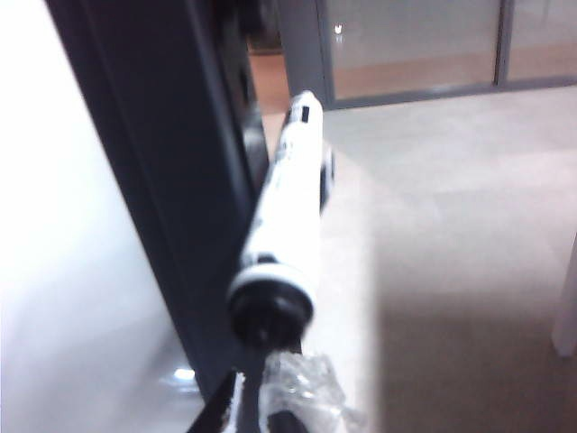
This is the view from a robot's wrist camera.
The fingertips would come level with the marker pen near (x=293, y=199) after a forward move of 0.7 in.
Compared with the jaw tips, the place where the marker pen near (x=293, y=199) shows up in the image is higher.
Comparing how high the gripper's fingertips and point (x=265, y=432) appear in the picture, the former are higher.
